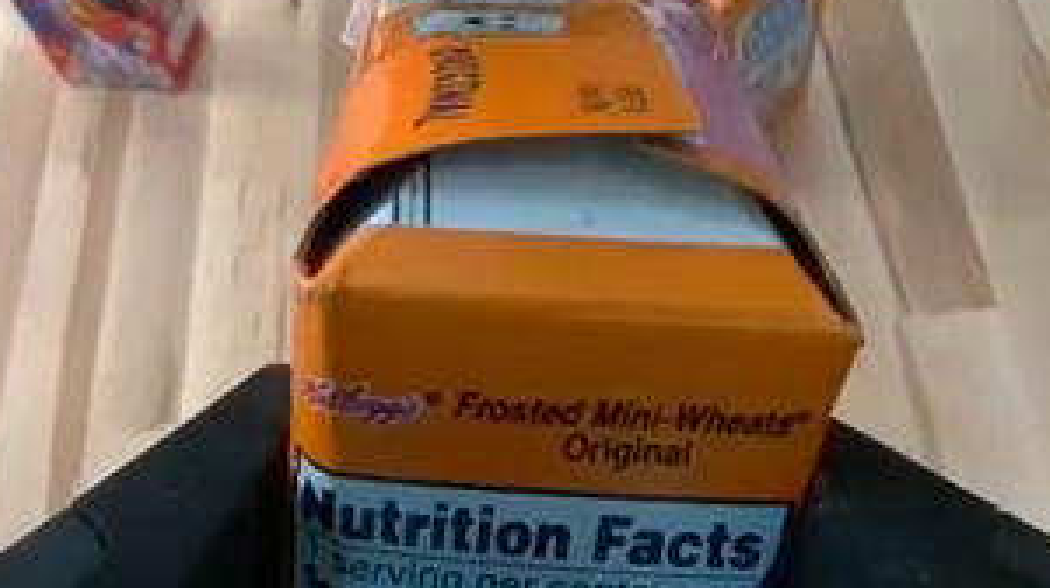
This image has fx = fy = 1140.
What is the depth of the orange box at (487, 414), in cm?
7.8
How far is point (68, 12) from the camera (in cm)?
56.9
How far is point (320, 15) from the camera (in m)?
0.62
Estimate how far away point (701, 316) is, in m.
0.07
